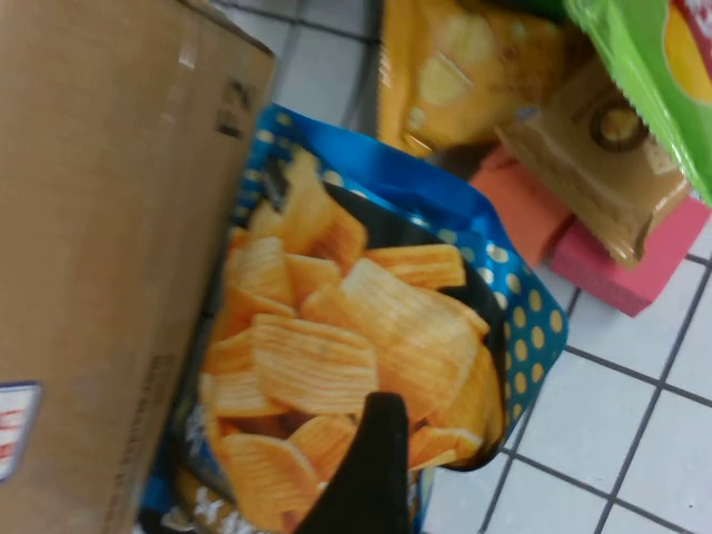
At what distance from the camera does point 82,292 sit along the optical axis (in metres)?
0.254

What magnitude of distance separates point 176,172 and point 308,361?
0.345 feet

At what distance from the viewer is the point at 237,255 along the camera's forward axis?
0.252 metres

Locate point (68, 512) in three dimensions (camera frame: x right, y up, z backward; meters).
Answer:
(-0.124, -0.103, -0.296)

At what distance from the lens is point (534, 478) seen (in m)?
0.276

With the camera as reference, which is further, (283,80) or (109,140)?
(283,80)

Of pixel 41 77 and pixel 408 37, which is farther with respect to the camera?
pixel 408 37

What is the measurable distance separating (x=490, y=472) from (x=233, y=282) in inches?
5.25

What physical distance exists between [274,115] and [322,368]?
9.6 centimetres

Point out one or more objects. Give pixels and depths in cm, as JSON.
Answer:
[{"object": "blue bag", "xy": [356, 323], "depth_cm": 21.5}, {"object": "pink box", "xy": [622, 273], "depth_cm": 23.1}, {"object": "brown packet", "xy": [601, 156], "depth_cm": 22.0}]

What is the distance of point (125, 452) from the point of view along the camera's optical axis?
320 millimetres

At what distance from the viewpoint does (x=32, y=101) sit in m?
0.206

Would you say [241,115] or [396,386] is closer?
[396,386]

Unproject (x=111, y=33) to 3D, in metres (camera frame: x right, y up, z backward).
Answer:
(-0.079, 0.081, -0.224)

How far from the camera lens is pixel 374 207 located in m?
0.212

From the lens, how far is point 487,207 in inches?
8.49

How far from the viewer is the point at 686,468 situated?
9.96 inches

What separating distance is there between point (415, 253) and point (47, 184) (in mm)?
122
